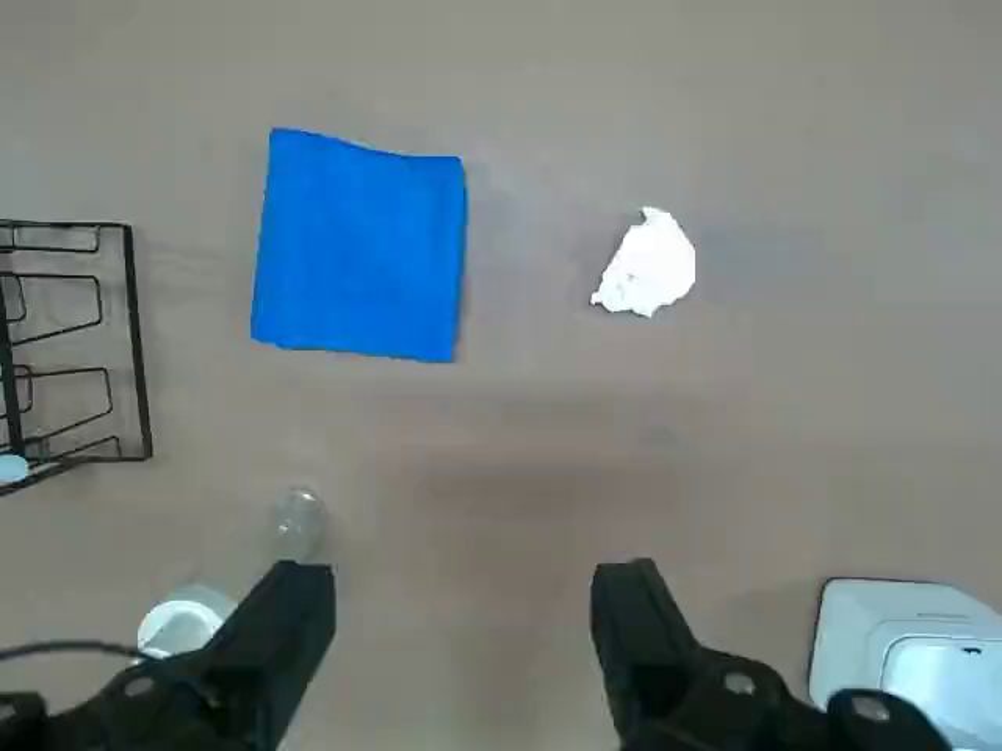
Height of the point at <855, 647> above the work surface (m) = 0.071
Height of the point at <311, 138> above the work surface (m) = 0.032
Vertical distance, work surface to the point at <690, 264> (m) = 0.028
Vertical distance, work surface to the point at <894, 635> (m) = 0.111
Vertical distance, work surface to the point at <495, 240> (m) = 0.000
